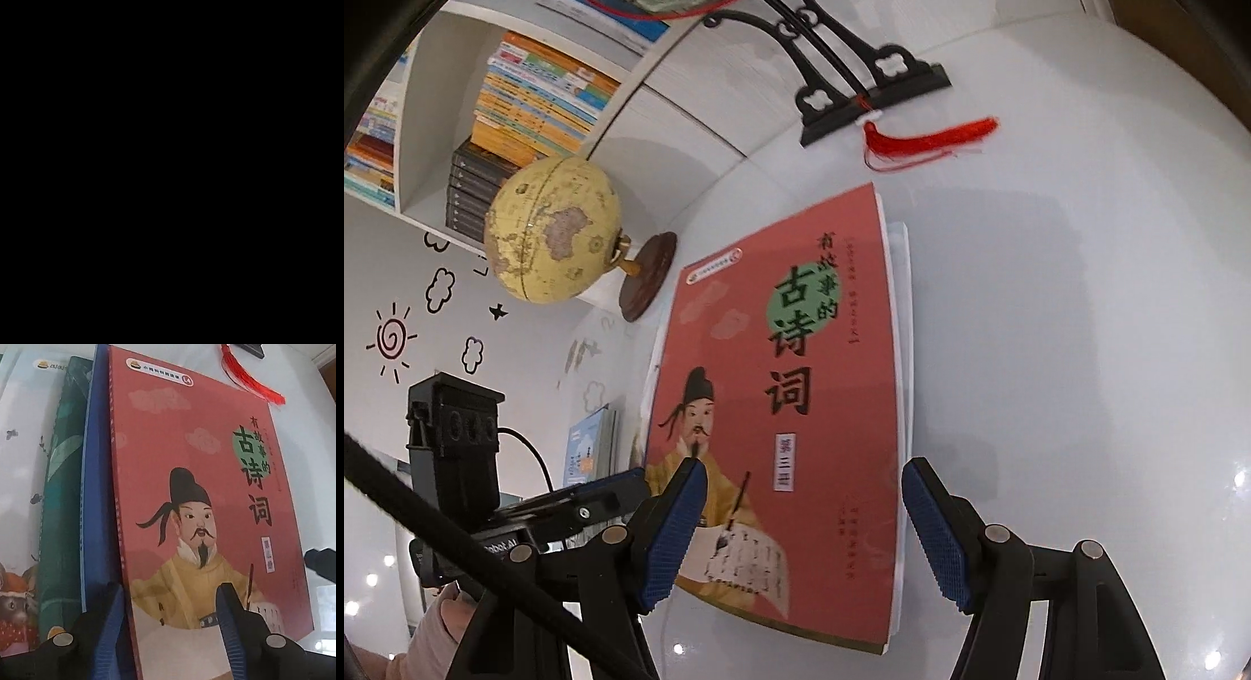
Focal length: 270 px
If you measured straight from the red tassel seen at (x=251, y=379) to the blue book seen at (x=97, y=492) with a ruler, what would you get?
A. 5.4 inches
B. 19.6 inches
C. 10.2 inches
C. 10.2 inches
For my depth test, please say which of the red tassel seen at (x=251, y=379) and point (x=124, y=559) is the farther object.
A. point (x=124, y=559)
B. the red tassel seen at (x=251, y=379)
B. the red tassel seen at (x=251, y=379)
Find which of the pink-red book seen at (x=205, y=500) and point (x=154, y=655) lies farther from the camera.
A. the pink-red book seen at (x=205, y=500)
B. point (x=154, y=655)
A. the pink-red book seen at (x=205, y=500)
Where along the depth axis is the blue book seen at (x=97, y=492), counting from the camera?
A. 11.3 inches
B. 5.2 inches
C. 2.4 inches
B. 5.2 inches
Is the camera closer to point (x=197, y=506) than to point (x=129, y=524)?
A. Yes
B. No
B. No
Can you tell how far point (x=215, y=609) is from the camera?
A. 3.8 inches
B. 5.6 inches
B. 5.6 inches
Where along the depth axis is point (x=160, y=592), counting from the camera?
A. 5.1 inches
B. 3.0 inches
A. 5.1 inches
